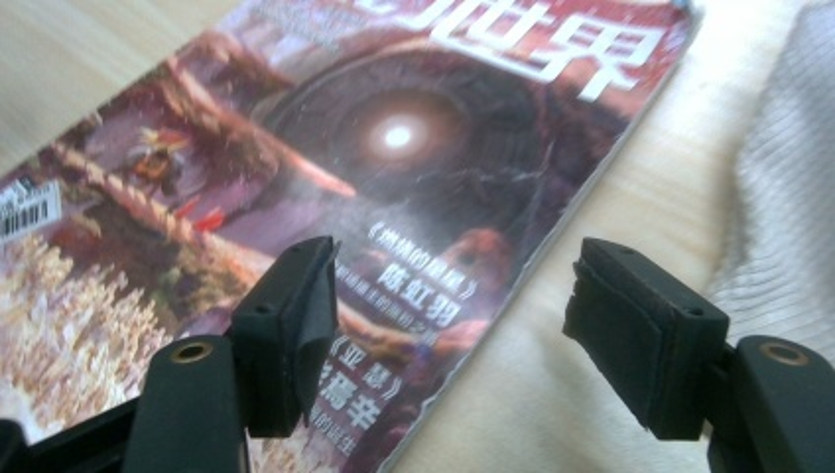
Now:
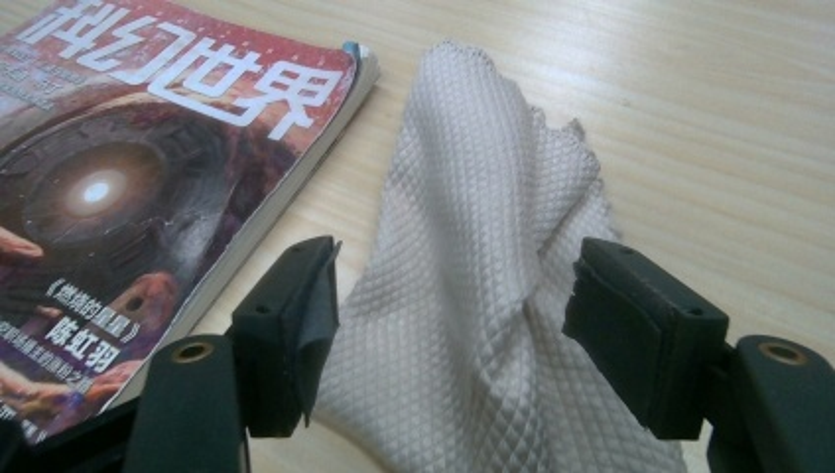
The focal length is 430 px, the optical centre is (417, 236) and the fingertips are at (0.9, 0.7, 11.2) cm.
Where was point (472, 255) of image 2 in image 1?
out of view
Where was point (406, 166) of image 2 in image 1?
[777, 143]
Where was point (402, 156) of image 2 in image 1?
[774, 131]
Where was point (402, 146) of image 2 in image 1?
[774, 120]
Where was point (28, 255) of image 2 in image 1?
[342, 194]
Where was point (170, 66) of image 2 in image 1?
[450, 13]
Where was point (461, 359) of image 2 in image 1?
out of view
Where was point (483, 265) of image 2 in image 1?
out of view
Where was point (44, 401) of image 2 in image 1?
[391, 347]
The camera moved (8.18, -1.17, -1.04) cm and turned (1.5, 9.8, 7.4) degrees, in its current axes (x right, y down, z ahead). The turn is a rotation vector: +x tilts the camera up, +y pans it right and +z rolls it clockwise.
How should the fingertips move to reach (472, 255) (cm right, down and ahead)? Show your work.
Same point in image 1: out of view, so can't triangulate
Estimated depth ≈ 12.2 cm
Right of the camera = (x - centre x) × depth / focal length = (472 - 417) × 12.2 / 430 = 1.6 cm
Down from the camera = (y - centre y) × depth / focal length = (255 - 236) × 12.2 / 430 = 0.5 cm
From the fingertips = (right, down, depth) - fingertips = (1.6, 0.5, 12.2) - (0.9, 0.7, 11.2) = (0.7, -0.2, 1.0) cm
If I closed now, would that point be between the fingertips? maybe
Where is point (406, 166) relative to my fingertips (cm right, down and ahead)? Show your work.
Same point in image 1: (777, 143)
Lens distortion: small
With the camera's turn undone = (777, 143) rotated by (-1.5, -9.8, -7.4) degrees = (653, 129)
Shift in x = 653 - 406 = 247 px
Pixels from centre = 653 - 417 = 236 px
Depth = (focal length × move right - pixels from centre × move ahead) / shift = (430 × 8.18 - 236 × (-1.04)) / 247 = (3517.4 - (-245.44)) / 247 = 3762.84 / 247 = 15.2 cm
Right of the camera = (x - centre x) × depth / focal length = (406 - 417) × 15.2 / 430 = -0.4 cm
Down from the camera = (y - centre y) × depth / focal length = (166 - 236) × 15.2 / 430 = -2.5 cm
From the fingertips = (right, down, depth) - fingertips = (-0.4, -2.5, 15.2) - (0.9, 0.7, 11.2) = (-1.3, -3.2, 4.0) cm
If I closed now, would that point be between the fingertips? no
